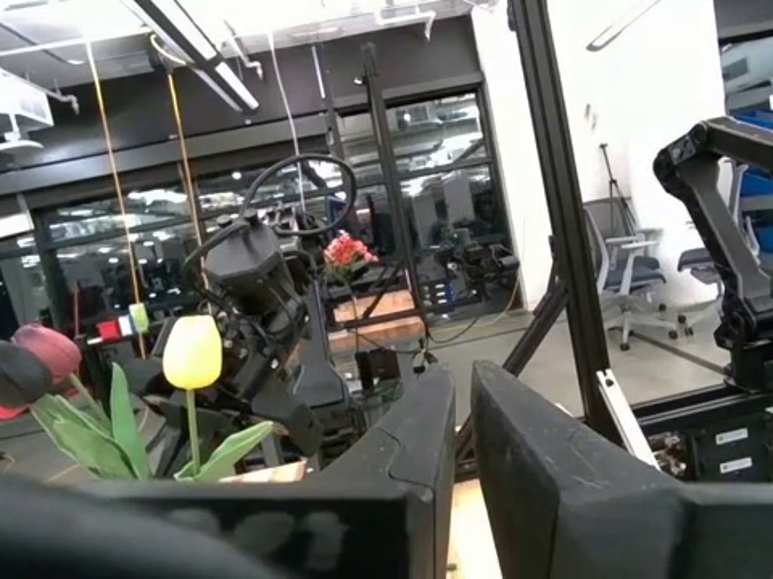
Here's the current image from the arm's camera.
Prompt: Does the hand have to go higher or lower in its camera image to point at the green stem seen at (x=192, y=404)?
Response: down

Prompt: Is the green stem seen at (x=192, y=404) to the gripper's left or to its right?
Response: left

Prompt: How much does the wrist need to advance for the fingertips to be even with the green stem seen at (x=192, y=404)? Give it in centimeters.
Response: 22.8

